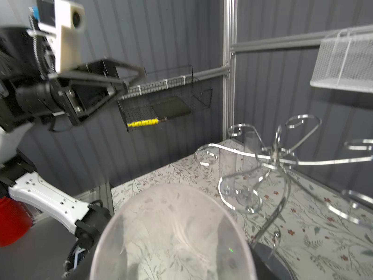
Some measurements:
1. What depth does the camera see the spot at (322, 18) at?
~19.8 in
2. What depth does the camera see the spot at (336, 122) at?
~22.0 in
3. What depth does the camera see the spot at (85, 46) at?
~20.4 in
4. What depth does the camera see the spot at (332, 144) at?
~23.3 in
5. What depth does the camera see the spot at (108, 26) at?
~20.9 in
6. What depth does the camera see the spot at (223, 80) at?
~34.3 in
